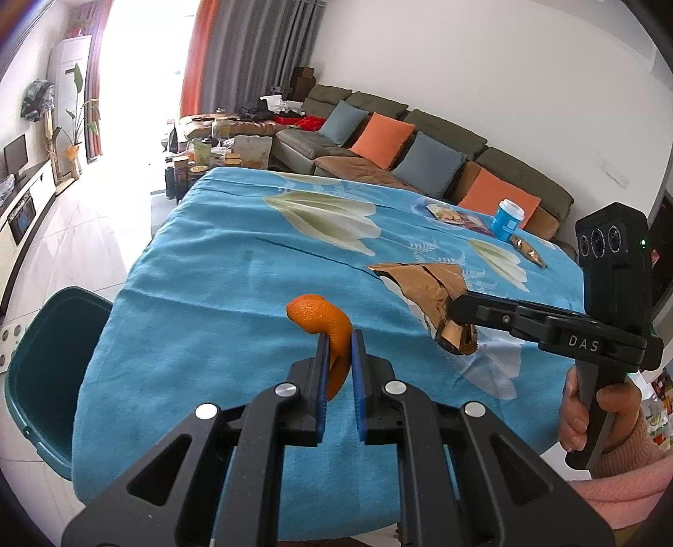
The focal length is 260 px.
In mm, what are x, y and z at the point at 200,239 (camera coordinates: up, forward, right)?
(33, 231, -139)

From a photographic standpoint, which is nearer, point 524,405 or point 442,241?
point 524,405

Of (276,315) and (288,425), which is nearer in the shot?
(288,425)

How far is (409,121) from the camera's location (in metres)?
1.729

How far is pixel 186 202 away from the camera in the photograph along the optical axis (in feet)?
0.917

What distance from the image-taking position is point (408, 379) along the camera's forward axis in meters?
0.175

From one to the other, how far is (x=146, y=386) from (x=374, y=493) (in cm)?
15.2

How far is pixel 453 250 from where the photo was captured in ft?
1.137

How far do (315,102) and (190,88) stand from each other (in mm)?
1659

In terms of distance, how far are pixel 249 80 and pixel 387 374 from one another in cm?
380.8

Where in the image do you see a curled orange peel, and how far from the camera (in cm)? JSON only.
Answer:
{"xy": [326, 322], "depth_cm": 12.4}

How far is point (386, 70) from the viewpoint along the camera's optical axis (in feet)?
6.397

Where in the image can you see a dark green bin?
(46, 370)

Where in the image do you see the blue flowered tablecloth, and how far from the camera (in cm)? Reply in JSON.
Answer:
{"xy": [219, 274], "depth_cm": 20.7}

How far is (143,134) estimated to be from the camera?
7.769ft

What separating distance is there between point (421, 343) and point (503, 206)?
15.18 inches

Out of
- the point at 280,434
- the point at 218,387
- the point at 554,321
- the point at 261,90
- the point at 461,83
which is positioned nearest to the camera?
the point at 280,434

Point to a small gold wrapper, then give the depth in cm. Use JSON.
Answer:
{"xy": [527, 250], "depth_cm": 42.2}

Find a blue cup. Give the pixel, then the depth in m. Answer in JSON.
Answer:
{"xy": [507, 219], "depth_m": 0.424}

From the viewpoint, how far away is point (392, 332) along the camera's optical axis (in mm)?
208

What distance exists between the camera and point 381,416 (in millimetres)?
70

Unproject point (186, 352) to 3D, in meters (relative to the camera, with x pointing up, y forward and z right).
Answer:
(-0.053, 0.145, -0.102)
